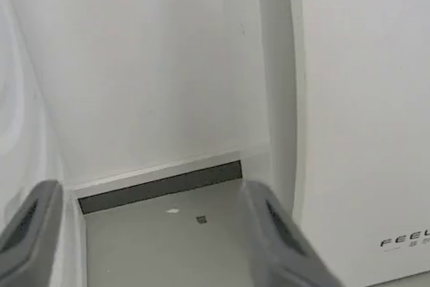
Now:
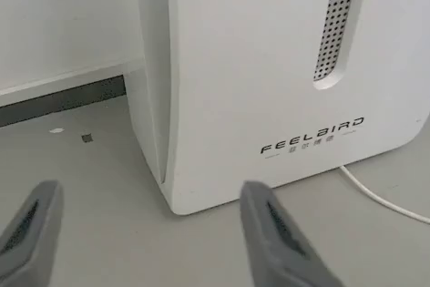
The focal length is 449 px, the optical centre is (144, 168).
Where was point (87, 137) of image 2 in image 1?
[201, 218]
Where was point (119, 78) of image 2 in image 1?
[236, 163]
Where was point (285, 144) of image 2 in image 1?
[405, 238]
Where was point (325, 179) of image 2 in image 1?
out of view
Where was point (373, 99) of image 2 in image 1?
out of view
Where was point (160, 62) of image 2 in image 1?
[286, 161]
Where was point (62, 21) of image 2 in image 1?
[185, 115]
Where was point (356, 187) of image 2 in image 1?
out of view
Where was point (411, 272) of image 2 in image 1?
out of view
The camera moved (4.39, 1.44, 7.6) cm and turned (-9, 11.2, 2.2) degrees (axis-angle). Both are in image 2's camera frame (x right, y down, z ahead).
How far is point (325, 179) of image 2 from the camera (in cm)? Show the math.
Match in image 1: out of view, so can't triangulate
Estimated depth ≈ 64.7 cm
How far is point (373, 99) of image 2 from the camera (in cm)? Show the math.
Match in image 1: out of view, so can't triangulate
Estimated depth ≈ 55.4 cm
